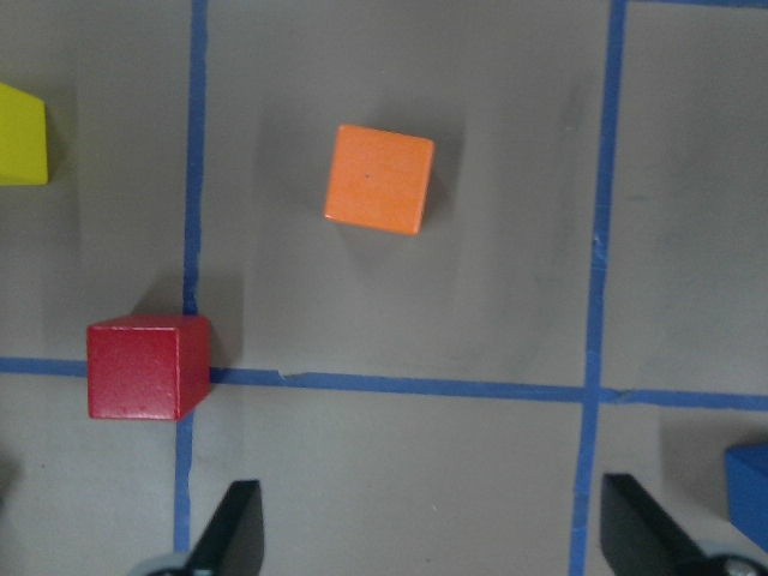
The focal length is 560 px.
(1) The red block at <148, 360> is where the blue block at <745, 461> has to end up. Which way does it move, left or right?
[A] right [B] left
Solution: B
(2) Regarding the picture, is the blue block at <745, 461> down or up from the red block at <148, 360>?
[A] up [B] down
Solution: B
